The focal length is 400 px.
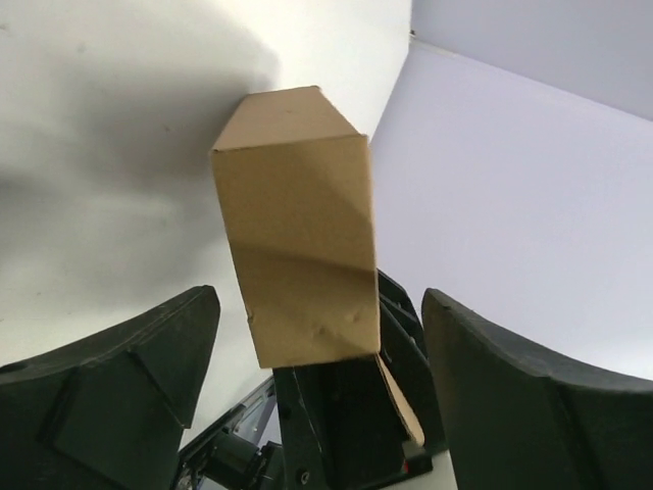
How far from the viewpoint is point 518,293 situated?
2.499 ft

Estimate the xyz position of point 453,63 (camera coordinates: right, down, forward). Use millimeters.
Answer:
(264, -381, 824)

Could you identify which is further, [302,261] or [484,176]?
[484,176]

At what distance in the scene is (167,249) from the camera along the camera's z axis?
0.264m

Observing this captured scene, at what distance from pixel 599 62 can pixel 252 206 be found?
2.438 ft

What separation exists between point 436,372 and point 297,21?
0.285 m

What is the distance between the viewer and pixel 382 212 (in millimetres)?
816

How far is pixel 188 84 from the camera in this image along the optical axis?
21.8 centimetres

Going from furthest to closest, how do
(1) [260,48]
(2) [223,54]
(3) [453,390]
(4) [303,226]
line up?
1. (1) [260,48]
2. (2) [223,54]
3. (4) [303,226]
4. (3) [453,390]

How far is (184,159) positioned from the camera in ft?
0.793

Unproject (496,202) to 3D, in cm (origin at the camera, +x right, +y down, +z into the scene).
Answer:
(33.5, -8.8, 78.4)

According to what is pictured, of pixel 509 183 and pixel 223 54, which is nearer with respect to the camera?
pixel 223 54

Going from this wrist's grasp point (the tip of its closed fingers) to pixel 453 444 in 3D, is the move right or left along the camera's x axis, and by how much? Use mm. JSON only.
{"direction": "right", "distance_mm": 40}

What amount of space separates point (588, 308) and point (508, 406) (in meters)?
0.810

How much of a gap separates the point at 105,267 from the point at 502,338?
20.1cm

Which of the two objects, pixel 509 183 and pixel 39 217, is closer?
pixel 39 217

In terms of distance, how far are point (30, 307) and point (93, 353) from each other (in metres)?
0.129

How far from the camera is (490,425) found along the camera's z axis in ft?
0.275

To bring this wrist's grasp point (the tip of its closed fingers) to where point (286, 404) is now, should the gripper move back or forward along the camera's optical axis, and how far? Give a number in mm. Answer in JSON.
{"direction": "forward", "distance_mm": 62}

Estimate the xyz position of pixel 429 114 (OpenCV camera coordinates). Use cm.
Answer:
(21.1, -27.3, 82.1)

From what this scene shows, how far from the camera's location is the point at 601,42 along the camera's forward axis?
593 millimetres

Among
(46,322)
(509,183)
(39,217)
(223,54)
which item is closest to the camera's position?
(39,217)

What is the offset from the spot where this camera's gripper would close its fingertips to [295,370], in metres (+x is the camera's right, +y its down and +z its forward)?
(-0.013, 0.050, 0.066)

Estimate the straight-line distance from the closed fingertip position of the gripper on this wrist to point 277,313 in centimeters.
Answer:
1.7

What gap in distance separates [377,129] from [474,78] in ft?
0.740

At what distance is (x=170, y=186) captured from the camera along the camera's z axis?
240mm

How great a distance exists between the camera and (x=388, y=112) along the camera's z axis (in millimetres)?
833
